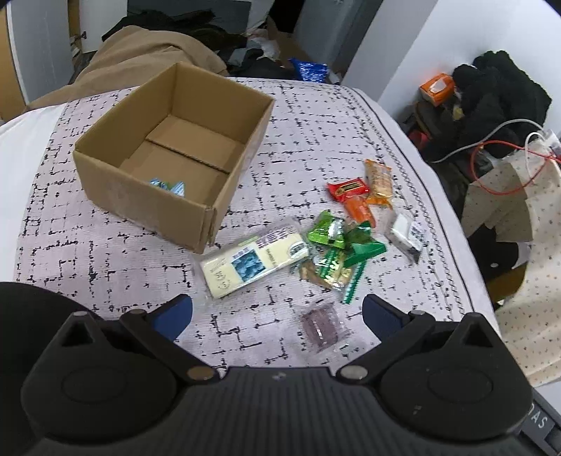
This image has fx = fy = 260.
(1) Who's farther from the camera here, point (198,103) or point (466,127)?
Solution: point (466,127)
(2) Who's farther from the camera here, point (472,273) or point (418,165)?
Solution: point (418,165)
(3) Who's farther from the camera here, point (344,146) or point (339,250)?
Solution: point (344,146)
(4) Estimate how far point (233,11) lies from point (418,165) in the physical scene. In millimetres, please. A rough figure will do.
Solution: 1729
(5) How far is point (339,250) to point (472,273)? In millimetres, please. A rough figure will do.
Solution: 303
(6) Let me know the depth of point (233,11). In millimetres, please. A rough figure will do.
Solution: 1293
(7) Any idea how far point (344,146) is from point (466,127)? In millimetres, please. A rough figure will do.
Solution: 542
